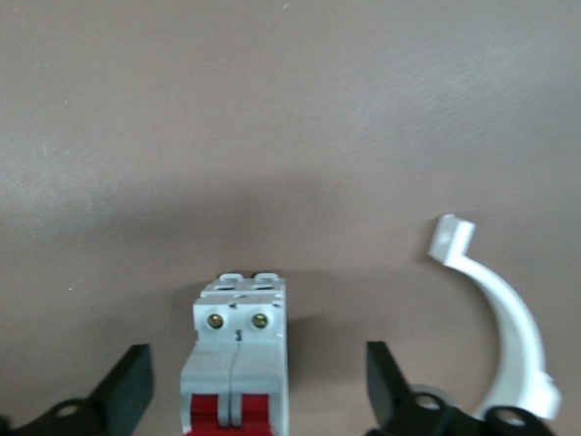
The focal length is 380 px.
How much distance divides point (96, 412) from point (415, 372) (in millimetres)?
151

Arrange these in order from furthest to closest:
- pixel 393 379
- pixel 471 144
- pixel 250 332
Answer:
pixel 471 144, pixel 250 332, pixel 393 379

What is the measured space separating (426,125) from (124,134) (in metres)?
0.14

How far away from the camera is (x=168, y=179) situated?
0.602ft

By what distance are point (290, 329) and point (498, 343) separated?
0.10m

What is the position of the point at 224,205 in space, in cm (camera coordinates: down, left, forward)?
(-0.6, 3.2, 18.5)

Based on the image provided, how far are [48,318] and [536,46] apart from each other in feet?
0.89

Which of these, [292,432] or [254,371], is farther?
[292,432]

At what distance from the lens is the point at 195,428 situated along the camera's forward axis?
0.417ft

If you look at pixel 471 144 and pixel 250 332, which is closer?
pixel 250 332

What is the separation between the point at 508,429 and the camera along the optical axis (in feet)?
0.31

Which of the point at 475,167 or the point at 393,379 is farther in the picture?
the point at 475,167

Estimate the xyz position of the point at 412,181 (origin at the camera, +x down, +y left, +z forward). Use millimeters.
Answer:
(-18, -58, 182)

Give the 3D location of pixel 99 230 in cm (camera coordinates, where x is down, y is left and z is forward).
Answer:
(0.6, 9.5, 18.8)

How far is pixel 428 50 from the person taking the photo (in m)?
0.17

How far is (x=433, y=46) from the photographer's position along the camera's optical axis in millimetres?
173

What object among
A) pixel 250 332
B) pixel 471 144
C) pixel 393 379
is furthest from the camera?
pixel 471 144

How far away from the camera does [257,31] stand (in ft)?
0.57

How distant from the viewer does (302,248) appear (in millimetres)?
188

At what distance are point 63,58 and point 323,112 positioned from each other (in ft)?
0.41

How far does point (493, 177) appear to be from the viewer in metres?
0.18

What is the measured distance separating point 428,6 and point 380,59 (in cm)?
3.1

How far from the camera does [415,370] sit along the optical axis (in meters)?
0.20
